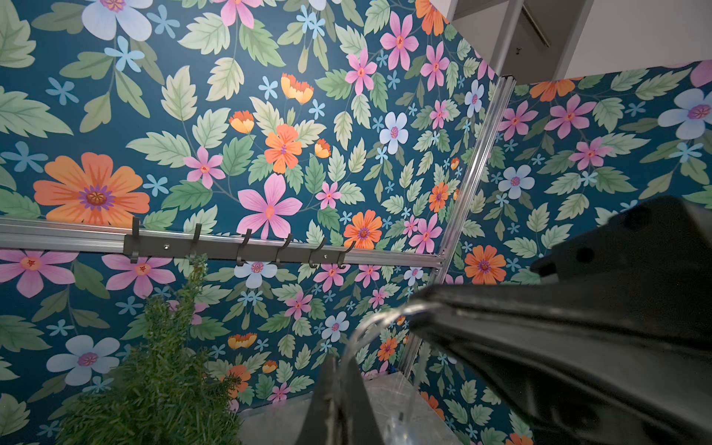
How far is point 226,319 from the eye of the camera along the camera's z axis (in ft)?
1.755

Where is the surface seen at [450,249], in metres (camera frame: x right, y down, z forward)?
(0.347, 0.078, 0.817)

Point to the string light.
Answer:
(366,327)

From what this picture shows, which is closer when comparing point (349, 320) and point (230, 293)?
point (230, 293)

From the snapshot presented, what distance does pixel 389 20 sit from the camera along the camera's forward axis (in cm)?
49.8

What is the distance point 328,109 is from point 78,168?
0.396m

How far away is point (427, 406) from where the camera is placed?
0.780 m

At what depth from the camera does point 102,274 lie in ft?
1.324

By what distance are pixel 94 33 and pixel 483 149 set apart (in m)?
0.856

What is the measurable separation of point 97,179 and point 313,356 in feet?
1.951

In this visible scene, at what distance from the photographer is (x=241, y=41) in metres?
0.392

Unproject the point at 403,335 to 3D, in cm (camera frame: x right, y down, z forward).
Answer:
(21.0, 37.2, 88.5)

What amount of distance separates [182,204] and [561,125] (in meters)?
0.861

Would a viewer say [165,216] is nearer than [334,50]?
Yes

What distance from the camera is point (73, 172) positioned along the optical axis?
0.348m

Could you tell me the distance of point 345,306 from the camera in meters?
0.697

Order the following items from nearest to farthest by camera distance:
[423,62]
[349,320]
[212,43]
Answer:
[212,43]
[423,62]
[349,320]

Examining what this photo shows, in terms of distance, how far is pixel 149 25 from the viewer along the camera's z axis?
33.6 cm
